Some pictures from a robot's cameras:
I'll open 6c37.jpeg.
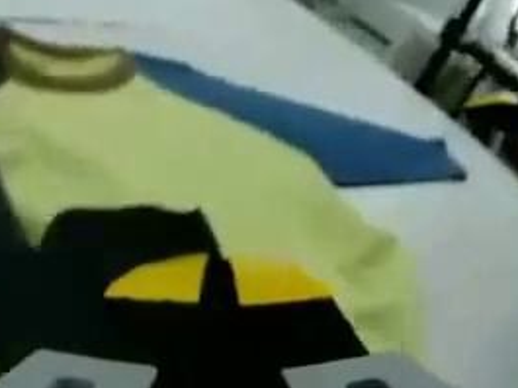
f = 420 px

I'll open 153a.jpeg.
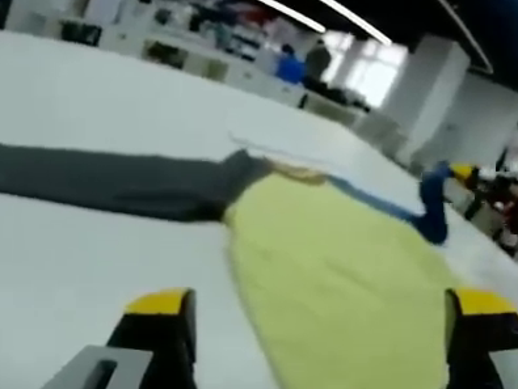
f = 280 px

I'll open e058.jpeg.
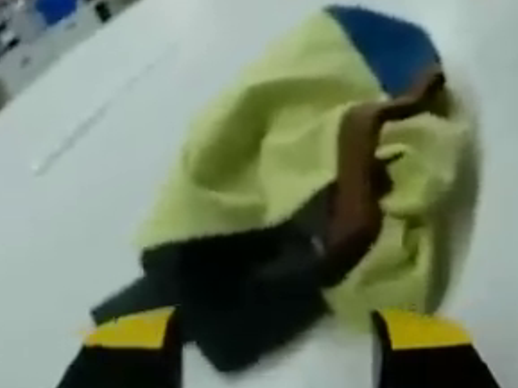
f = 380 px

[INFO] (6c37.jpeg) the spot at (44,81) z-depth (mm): 271
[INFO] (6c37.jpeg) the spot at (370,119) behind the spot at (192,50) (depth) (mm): 79
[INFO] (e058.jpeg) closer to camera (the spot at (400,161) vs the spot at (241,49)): spot at (400,161)
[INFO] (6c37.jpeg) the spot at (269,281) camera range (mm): 103
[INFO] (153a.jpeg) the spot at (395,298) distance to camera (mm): 277
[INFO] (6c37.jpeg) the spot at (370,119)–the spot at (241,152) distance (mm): 257
